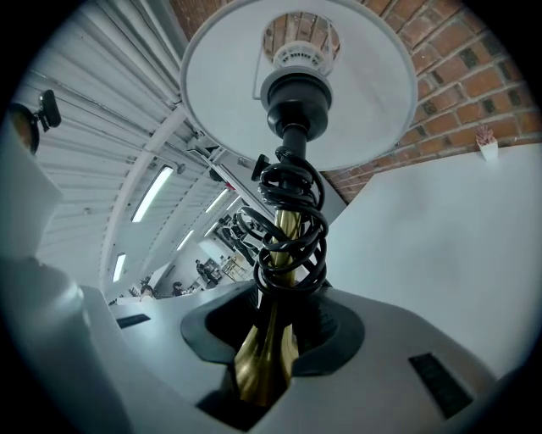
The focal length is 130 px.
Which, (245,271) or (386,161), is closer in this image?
(386,161)

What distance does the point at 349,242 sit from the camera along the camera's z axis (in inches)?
17.07

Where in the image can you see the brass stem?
(273, 351)

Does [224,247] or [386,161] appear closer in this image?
[386,161]

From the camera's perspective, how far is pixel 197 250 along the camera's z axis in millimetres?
3926

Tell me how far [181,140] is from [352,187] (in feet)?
8.742

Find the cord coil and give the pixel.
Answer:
[315, 224]

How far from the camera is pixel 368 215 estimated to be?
1.401 ft

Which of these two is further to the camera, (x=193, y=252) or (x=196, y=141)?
(x=193, y=252)

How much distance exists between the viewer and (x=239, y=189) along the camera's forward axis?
2.977ft

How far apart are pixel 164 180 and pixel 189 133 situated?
936 millimetres

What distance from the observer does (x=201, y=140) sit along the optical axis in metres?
1.804

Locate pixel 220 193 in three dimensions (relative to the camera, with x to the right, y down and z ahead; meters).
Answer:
(-1.734, -0.801, 3.925)

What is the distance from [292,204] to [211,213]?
441.0 cm

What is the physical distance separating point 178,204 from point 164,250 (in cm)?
186.4

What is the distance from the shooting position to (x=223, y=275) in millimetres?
4012

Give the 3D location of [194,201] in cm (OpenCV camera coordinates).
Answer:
(-260.6, -55.8, 376.7)

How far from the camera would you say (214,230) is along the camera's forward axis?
157.17 inches

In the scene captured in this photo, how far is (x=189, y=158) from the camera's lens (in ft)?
7.513
